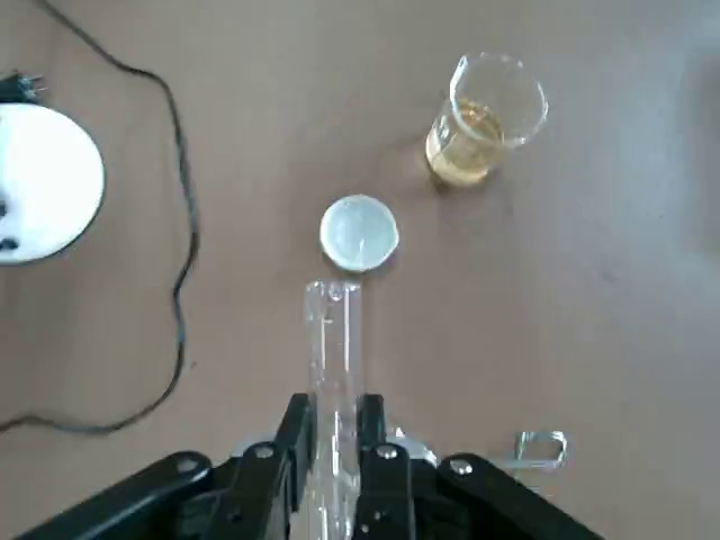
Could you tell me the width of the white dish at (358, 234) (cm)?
6.9 cm
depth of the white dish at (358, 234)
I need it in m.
0.387 m
